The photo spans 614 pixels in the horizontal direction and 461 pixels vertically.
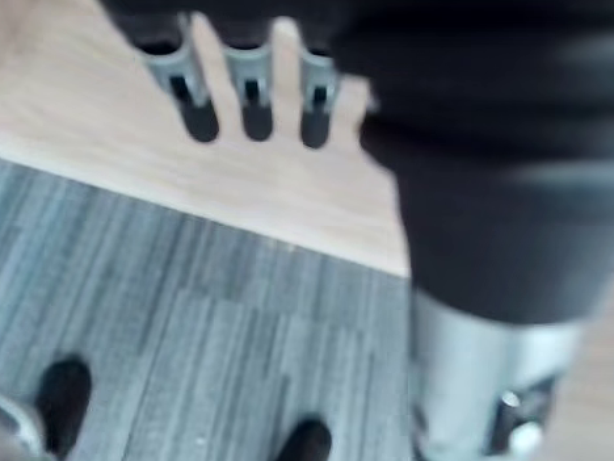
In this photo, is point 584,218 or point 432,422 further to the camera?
point 432,422

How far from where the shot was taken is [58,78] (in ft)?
1.73

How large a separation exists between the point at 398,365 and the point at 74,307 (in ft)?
1.68

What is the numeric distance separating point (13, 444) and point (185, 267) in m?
0.46

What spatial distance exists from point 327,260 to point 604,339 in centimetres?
41.0

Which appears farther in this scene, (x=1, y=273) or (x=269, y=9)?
(x=1, y=273)

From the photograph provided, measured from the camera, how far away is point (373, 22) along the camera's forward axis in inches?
1.85

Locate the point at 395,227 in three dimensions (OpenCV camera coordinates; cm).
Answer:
(15.5, -0.7, 69.1)

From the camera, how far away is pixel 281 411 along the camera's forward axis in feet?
1.99

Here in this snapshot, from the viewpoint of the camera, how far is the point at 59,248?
547 millimetres

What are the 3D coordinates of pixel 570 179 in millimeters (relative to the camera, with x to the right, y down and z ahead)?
(28, -6, 42)

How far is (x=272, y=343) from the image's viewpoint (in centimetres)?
62.5

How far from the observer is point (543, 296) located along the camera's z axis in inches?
1.97

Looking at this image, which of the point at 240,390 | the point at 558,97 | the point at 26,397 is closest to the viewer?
the point at 558,97

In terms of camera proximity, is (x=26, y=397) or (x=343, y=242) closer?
(x=26, y=397)

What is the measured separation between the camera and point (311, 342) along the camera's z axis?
649 millimetres

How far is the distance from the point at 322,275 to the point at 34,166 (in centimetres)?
45.3

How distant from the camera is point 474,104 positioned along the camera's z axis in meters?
0.04

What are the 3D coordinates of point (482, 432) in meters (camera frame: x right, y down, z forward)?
(0.028, 0.033, 0.065)

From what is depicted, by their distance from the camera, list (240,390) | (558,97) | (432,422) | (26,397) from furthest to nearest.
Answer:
(240,390) > (26,397) > (432,422) > (558,97)

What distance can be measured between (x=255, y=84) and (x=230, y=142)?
493 mm

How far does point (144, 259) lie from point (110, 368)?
5.92 inches

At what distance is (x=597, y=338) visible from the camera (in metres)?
0.54
